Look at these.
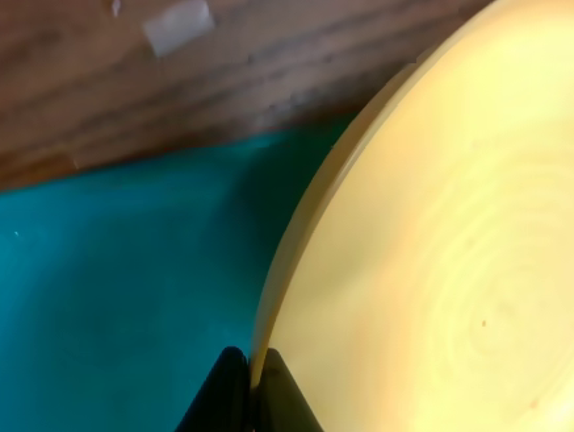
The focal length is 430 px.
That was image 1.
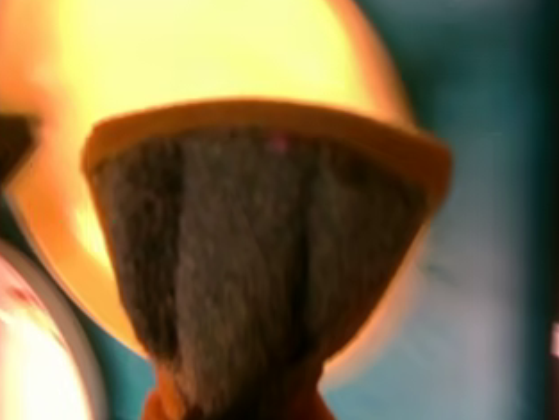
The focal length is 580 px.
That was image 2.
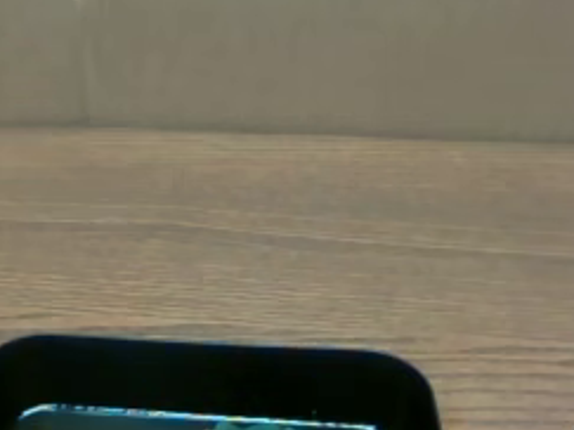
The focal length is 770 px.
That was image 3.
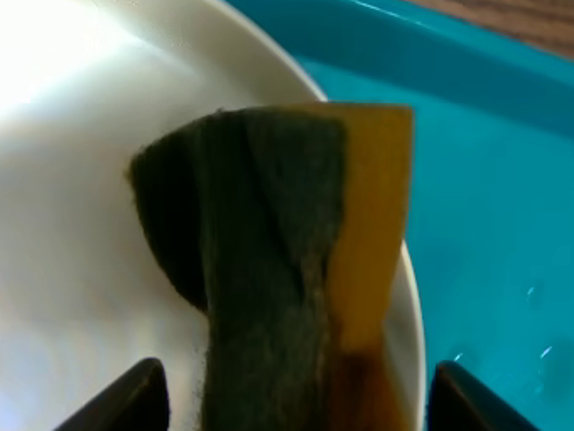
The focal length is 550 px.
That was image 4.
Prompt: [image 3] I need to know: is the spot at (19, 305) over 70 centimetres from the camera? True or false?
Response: False

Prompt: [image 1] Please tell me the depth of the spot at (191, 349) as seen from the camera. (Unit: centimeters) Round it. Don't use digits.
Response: Eighteen centimetres

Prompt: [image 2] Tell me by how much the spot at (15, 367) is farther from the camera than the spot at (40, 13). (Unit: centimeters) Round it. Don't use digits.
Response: Twelve centimetres

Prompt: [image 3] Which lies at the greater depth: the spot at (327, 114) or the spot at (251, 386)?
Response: The spot at (327, 114)

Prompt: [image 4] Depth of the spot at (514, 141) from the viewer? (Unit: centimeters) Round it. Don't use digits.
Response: Fourteen centimetres

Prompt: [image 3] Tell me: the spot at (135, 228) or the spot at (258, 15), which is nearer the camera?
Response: The spot at (135, 228)

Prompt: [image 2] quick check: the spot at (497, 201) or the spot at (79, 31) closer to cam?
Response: The spot at (497, 201)

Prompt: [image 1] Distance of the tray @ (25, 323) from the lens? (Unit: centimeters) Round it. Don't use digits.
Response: Sixteen centimetres

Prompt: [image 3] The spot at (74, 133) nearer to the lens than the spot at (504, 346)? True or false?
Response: False

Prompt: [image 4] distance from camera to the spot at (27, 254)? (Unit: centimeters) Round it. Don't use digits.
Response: Twelve centimetres

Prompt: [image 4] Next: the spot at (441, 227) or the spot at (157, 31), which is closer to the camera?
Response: The spot at (157, 31)

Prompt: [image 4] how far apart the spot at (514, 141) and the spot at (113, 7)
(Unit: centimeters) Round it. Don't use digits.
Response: Eleven centimetres

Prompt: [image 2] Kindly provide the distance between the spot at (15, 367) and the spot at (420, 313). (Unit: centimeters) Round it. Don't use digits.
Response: Twenty-seven centimetres

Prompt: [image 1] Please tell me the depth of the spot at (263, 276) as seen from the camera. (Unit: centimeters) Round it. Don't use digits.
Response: Eighteen centimetres

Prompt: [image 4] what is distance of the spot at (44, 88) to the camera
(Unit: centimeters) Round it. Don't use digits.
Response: Twelve centimetres

